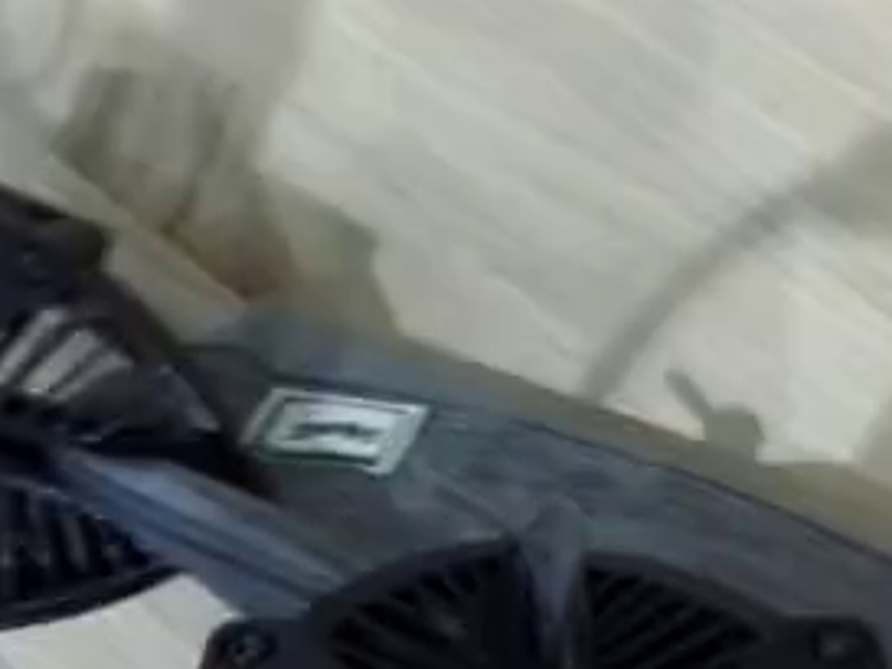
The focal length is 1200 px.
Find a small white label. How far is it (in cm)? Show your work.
Location: (312, 429)
Opposite edges: (251, 416), (413, 442)
Span in pixels = sqrt((413 - 251)^2 + (442 - 416)^2) = 164 px
Physical span: about 3.4 cm
Distance = focal length * physical span / span in pixels = 1200 * 3.4 / 164 = 24.9 cm
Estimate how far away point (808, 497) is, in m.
0.28
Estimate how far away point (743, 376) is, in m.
0.28
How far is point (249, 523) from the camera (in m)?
0.23
